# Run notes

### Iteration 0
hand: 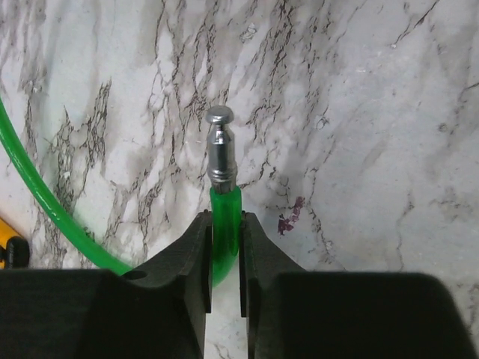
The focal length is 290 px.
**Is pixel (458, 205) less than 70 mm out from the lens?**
nope

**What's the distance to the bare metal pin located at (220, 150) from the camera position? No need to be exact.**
around 100 mm

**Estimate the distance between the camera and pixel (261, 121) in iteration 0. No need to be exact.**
around 173 mm

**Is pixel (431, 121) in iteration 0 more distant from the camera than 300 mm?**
nope


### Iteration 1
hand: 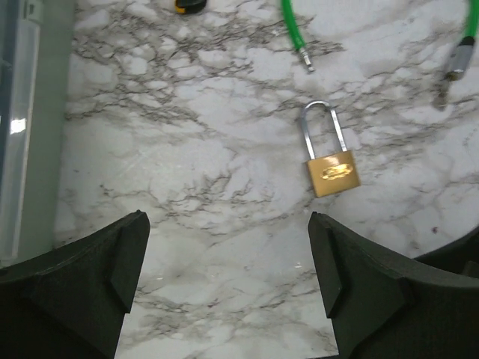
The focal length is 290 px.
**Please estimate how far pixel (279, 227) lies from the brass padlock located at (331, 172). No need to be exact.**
around 90 mm

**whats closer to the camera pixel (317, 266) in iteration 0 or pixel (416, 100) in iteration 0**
pixel (416, 100) in iteration 0

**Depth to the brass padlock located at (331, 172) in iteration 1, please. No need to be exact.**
around 344 mm

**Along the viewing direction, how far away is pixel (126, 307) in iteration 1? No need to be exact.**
around 121 mm

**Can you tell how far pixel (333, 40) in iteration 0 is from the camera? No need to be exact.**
around 153 mm

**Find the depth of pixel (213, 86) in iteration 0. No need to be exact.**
around 185 mm

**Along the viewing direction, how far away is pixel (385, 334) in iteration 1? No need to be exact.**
around 74 mm

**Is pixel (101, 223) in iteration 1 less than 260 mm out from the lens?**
nope

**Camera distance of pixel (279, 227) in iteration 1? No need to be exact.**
around 351 mm

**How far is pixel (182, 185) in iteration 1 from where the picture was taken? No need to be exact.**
around 341 mm

